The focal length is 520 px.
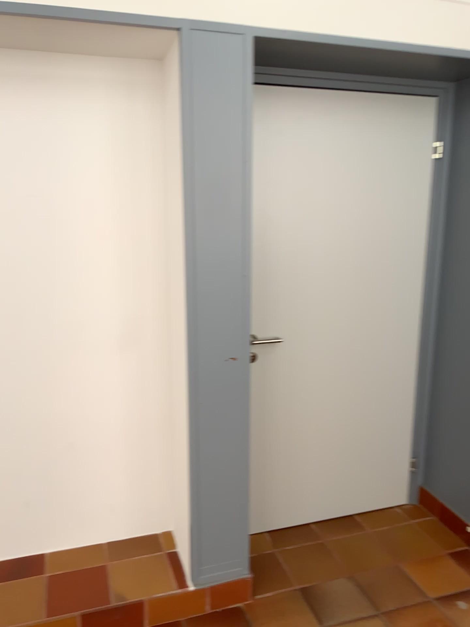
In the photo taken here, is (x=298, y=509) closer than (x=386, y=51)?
No

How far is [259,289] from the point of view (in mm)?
2365

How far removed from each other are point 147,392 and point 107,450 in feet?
1.02

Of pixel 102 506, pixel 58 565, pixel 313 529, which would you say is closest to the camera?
pixel 58 565

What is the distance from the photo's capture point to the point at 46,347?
83.3 inches

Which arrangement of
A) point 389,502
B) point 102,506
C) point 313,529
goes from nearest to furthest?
point 102,506, point 313,529, point 389,502

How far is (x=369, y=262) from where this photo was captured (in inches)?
99.3

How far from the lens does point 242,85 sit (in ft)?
6.02

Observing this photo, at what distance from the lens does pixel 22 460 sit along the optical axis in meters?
2.17

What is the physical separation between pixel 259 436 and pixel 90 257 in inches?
45.9

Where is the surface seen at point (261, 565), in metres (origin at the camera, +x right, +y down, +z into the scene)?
(0.13, 1.17, 2.34)

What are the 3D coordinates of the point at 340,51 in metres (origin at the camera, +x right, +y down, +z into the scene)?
(0.40, -0.95, 1.94)

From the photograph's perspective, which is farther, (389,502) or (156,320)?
(389,502)

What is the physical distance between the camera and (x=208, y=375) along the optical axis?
6.36 ft

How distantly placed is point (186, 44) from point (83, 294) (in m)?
1.02

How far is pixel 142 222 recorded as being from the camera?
2.15 metres

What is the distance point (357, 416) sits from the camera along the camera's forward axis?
2.68 m

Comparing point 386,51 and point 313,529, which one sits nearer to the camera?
point 386,51

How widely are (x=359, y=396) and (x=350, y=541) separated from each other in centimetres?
70

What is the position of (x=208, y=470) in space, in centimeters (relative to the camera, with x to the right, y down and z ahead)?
(-10, 63, 201)

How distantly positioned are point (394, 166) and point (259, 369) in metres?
1.15

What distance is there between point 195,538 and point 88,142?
1608 millimetres

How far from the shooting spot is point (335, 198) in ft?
7.87
